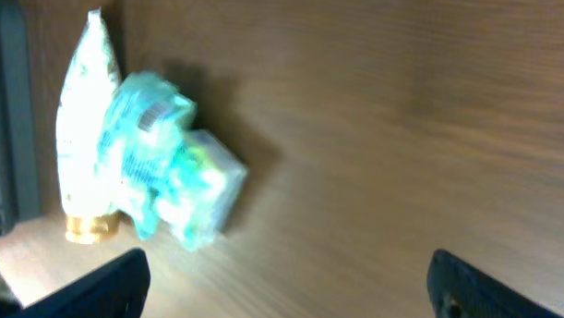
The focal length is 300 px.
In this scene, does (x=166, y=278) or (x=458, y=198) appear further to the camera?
(x=166, y=278)

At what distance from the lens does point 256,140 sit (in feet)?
0.682

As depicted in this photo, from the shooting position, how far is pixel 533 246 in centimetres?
13.0

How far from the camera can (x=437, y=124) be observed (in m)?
0.143

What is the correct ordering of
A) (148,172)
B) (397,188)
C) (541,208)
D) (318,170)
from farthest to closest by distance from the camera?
(148,172) > (318,170) > (397,188) > (541,208)

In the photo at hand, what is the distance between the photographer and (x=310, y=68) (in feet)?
0.578

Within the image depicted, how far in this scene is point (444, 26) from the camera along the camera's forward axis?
135 millimetres

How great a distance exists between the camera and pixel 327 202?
0.604 feet

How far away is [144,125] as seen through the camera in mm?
210

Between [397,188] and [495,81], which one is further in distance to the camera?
[397,188]

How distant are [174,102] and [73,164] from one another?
0.143 m

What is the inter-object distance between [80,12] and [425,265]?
39.0 centimetres

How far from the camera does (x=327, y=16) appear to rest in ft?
0.543

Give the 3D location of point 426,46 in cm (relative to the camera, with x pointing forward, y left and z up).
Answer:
(14.1, -6.9, 5.4)

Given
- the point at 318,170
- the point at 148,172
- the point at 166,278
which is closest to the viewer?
the point at 318,170

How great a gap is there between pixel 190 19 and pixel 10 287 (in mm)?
775

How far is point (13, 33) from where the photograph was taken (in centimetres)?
38.4

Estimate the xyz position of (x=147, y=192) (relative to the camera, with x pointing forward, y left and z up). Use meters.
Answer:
(0.231, 0.104, -0.026)

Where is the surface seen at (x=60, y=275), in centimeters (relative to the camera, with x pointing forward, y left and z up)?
(47.0, 34.8, -18.3)

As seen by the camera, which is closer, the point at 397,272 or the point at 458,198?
the point at 458,198

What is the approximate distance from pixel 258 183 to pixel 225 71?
8.3 centimetres

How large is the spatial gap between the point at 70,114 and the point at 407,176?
28.2 centimetres

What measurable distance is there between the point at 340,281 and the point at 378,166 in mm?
78
